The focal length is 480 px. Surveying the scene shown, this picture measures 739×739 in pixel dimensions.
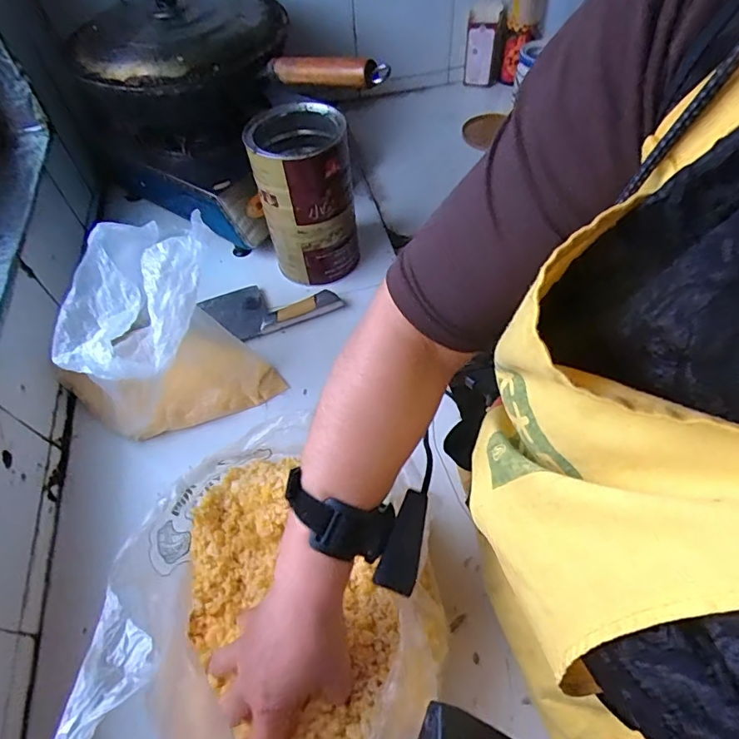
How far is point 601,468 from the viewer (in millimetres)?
215

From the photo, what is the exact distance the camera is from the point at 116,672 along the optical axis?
28.5cm

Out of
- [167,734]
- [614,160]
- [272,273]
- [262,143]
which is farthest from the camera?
[272,273]

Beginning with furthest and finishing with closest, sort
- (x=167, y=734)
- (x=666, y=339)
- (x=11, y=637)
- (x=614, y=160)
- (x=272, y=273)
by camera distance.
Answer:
(x=272, y=273), (x=11, y=637), (x=167, y=734), (x=614, y=160), (x=666, y=339)

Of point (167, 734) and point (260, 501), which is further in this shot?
point (260, 501)

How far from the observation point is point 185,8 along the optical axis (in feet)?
2.15

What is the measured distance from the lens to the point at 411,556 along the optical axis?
0.34 m

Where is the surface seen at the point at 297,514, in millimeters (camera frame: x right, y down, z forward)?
(-49, 98, 328)

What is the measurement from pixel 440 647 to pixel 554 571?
20.6 cm

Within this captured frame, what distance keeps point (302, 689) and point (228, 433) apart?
315mm

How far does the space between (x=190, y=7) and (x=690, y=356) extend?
2.552 feet

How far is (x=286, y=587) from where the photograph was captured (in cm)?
32.9

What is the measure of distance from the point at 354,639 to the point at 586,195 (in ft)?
1.21

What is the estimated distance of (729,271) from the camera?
14.9 centimetres

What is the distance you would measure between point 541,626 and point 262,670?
202mm

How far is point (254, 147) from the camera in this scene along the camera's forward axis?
22.23 inches

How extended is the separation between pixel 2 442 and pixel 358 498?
39.7cm

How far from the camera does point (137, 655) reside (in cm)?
29.0

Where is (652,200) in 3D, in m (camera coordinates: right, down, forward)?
(0.102, -0.061, 0.174)

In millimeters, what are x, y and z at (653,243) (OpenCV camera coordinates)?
(106, -47, 181)

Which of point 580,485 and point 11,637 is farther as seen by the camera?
point 11,637

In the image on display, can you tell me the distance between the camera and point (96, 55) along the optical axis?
0.64 meters

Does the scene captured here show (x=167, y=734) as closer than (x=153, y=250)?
Yes
